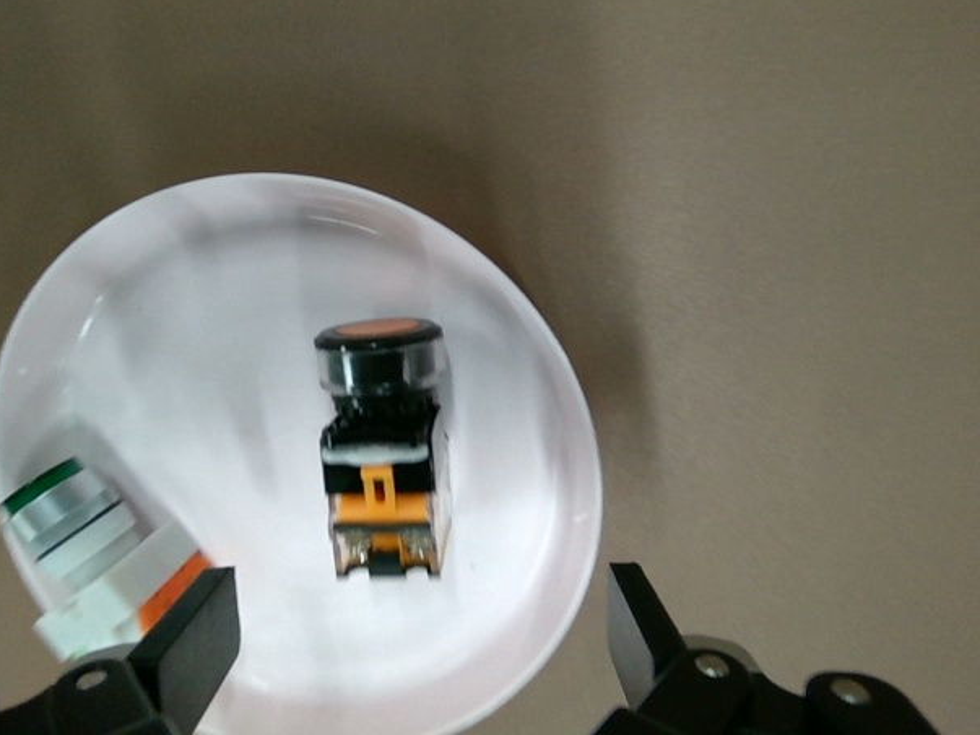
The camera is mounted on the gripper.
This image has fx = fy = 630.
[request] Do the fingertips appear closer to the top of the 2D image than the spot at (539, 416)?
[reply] no
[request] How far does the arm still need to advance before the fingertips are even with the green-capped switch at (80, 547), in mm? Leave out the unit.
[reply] 23
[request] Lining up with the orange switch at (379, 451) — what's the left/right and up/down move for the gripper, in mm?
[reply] left 10, up 34
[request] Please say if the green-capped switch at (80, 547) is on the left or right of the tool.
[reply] left
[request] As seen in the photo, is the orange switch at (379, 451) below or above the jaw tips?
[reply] above
